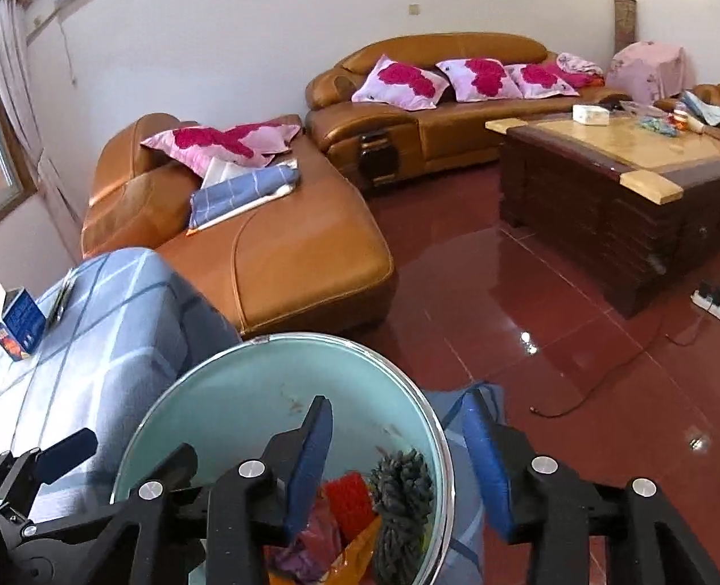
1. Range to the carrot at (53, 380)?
This image doesn't seem to have a carrot in it.
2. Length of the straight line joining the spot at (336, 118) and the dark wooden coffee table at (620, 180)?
1.41 meters
